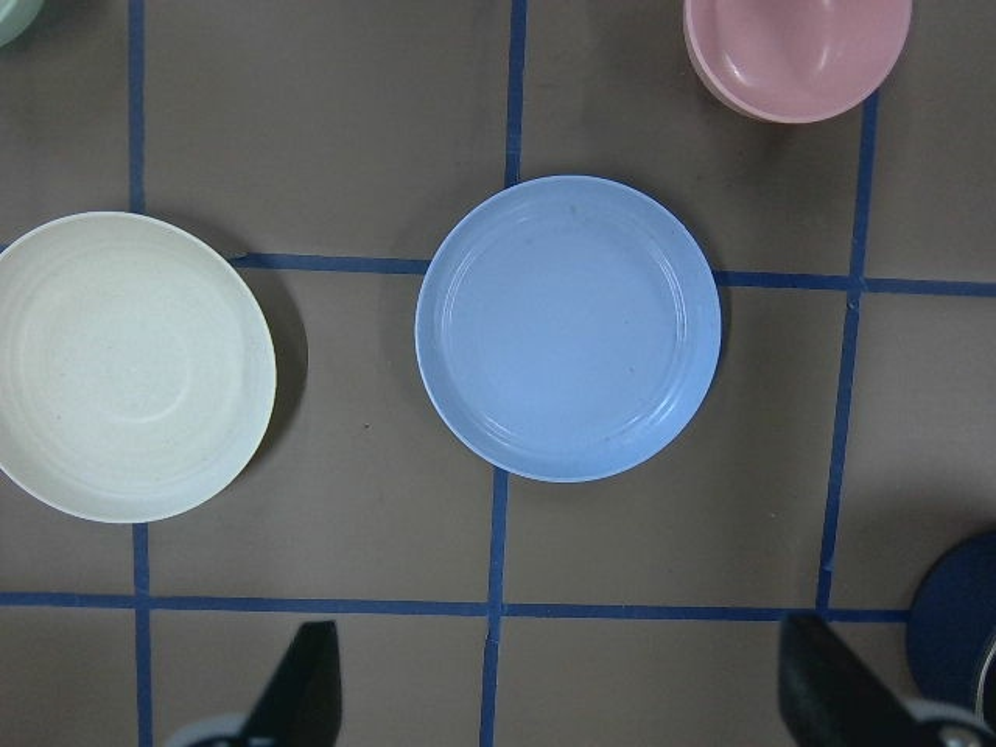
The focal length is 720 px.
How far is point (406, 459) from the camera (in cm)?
50.5
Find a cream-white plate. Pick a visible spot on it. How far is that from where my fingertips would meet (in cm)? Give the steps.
Where the fingertips would meet: at (555, 639), depth ≈ 16.0 cm
Cream-white plate: at (140, 369), depth ≈ 48.3 cm
Ahead = object depth − fingertip depth = 48.3 − 16.0 = 32.3 cm
Right of the fingertips ≈ -25.7 cm
Down from the fingertips ≈ -5.9 cm
Distance = √(ahead² + right² + down²) = √(32.3² + (-25.7)² + (-5.9)²) = 41.7 cm
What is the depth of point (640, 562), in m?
0.521
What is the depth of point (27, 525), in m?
0.498
